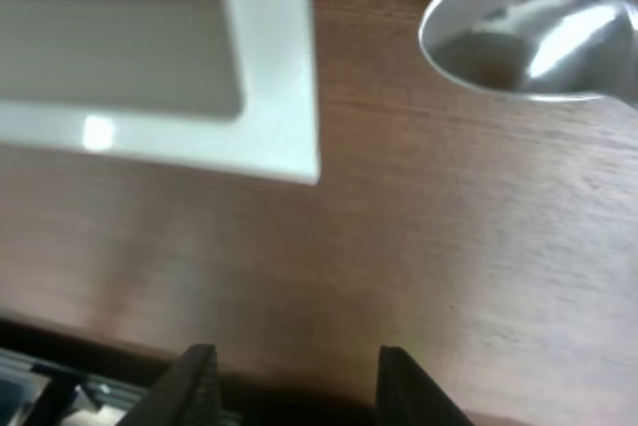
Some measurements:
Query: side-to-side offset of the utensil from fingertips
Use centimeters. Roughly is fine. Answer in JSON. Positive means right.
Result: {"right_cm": 6}
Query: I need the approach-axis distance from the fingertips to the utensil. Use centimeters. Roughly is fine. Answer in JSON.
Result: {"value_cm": 7}
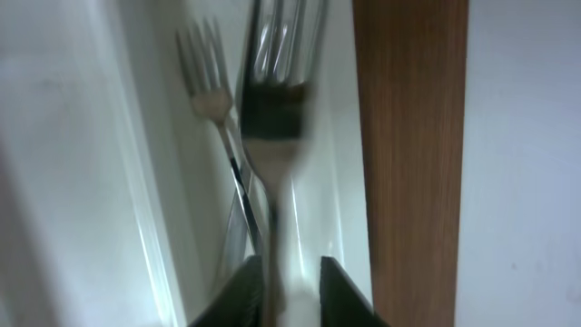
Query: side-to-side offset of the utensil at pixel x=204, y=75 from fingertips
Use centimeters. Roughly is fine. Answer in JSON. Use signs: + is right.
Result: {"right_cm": -5}
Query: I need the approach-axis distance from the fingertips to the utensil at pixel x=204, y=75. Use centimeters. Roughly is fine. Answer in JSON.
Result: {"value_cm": 12}
